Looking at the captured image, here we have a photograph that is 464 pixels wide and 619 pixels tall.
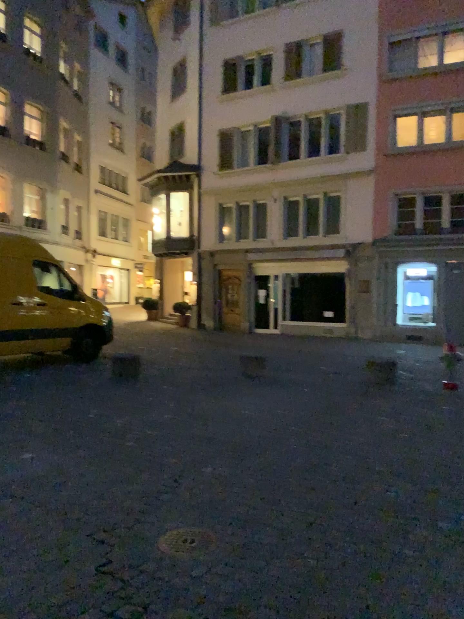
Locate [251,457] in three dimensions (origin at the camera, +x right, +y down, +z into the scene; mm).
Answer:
(169, 1286, 4273)

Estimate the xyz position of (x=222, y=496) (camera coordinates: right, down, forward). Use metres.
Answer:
(-0.06, 1.28, 3.40)

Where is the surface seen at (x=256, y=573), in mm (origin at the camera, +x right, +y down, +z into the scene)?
(121, 1299, 2463)

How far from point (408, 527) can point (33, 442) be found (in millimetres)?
3168

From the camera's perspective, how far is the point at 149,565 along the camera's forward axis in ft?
8.24

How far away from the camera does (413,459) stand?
428 cm

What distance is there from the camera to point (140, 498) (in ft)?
11.0

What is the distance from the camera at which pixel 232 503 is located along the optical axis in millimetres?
3287

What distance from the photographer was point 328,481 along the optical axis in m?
3.73

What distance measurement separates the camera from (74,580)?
2.39 m

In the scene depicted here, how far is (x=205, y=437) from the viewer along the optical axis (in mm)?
4832

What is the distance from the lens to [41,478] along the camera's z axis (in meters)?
3.69

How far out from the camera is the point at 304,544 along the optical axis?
2.75 metres

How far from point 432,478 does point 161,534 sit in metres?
2.12
